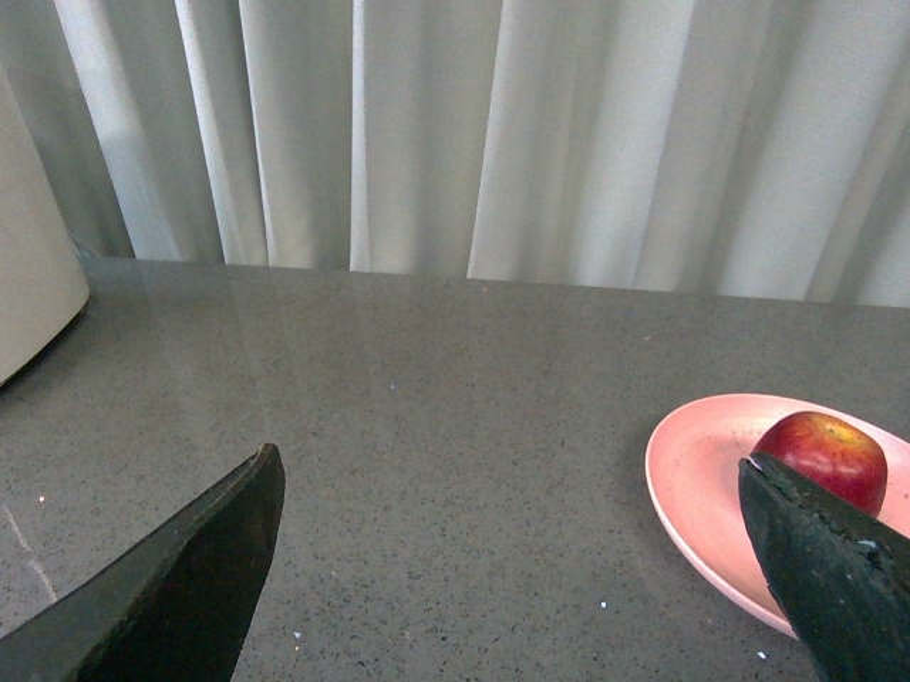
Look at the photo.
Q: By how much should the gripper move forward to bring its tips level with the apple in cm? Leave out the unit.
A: 20
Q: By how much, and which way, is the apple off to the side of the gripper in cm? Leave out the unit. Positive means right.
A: +23
